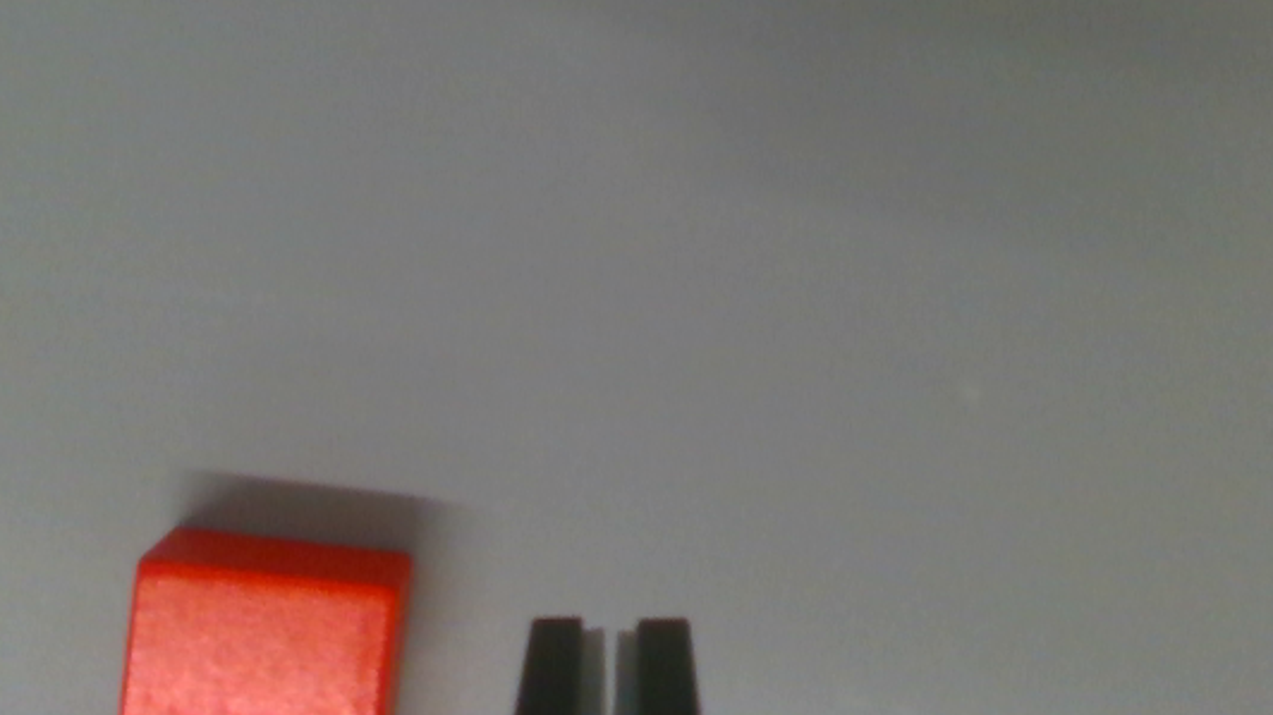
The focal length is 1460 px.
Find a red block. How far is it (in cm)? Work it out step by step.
Location: (257, 634)
Endpoints: (132, 627), (396, 657)
Size in pixels = sqrt((396 - 132)**2 + (657 - 627)**2) = 266 px
True size ~ 4.4 cm
Distance from the camera = focal length * true size / size in pixels = 1460 * 4.4 / 266 = 24.2 cm
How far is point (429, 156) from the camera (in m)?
0.267
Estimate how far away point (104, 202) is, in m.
0.266
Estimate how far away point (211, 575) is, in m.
0.247
